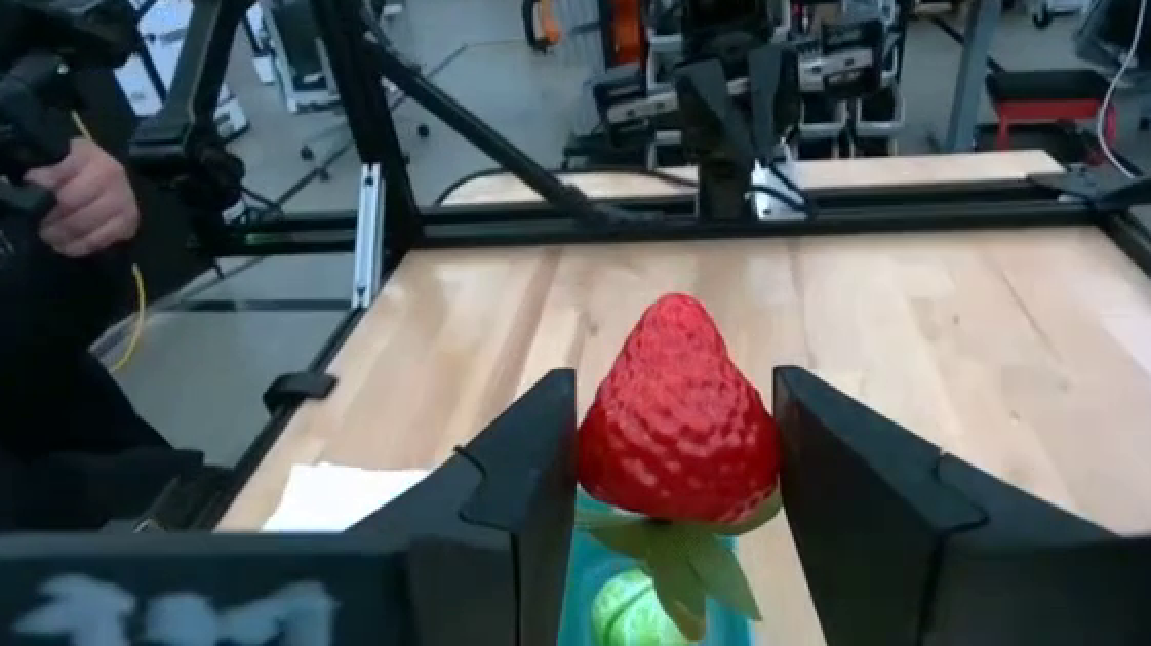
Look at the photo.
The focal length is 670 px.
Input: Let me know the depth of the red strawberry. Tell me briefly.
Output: In this image, the depth of the red strawberry is roughly 9.1 centimeters.
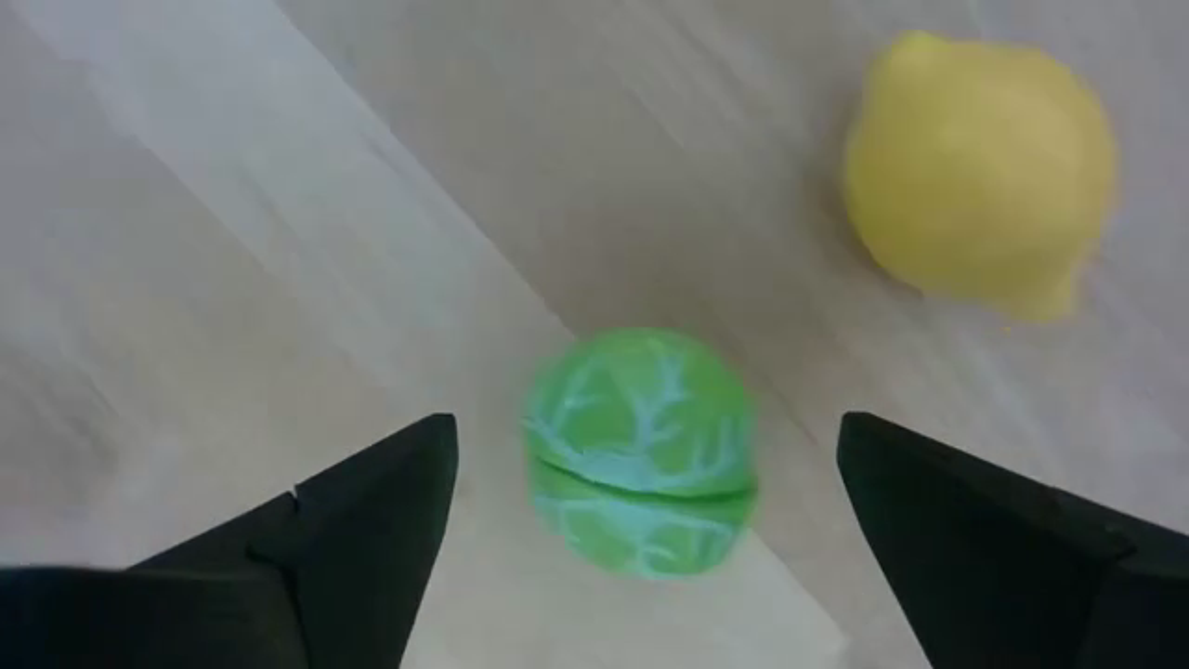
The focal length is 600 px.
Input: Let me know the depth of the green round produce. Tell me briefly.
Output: In this image, the depth of the green round produce is roughly 11.2 centimeters.
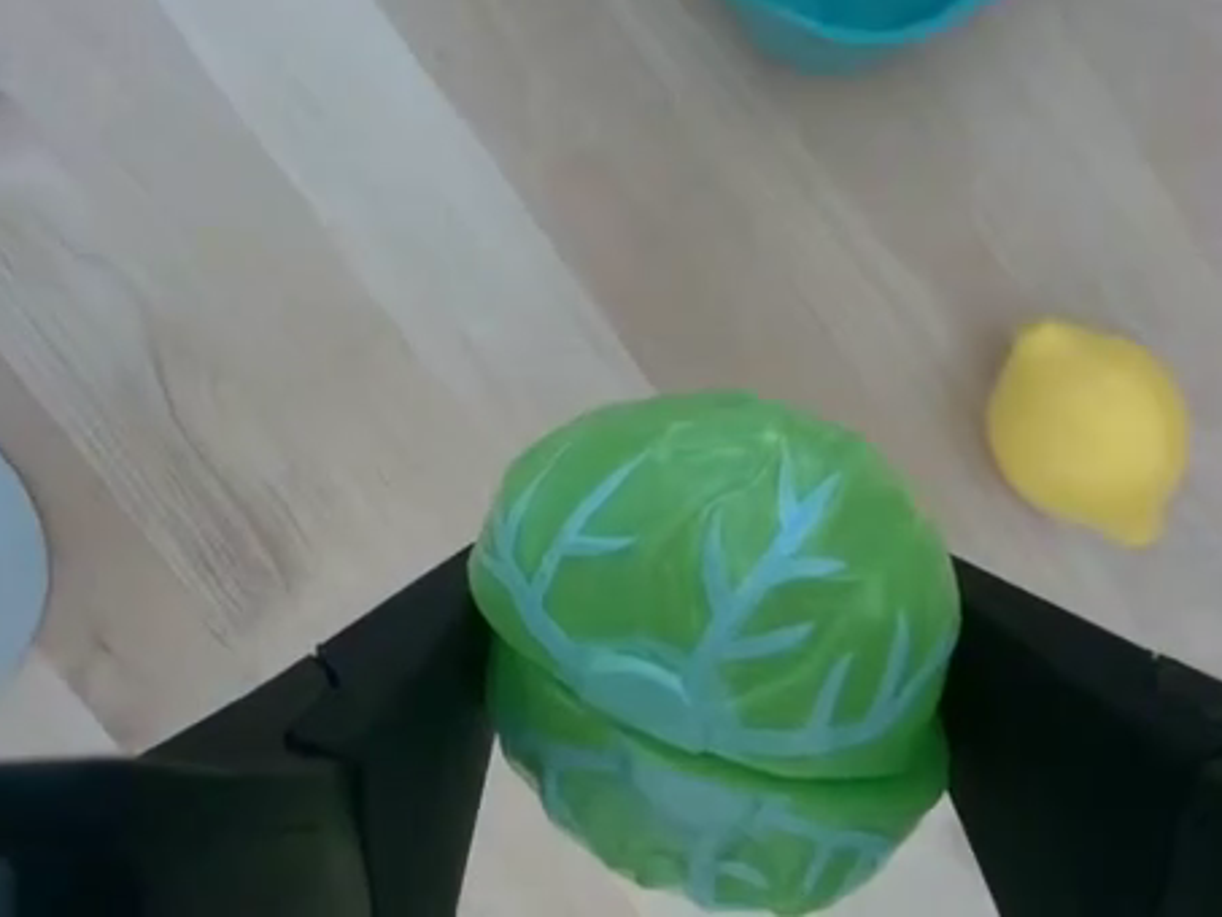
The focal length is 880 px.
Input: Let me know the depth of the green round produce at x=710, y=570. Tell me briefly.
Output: In this image, the depth of the green round produce at x=710, y=570 is roughly 7.8 centimeters.
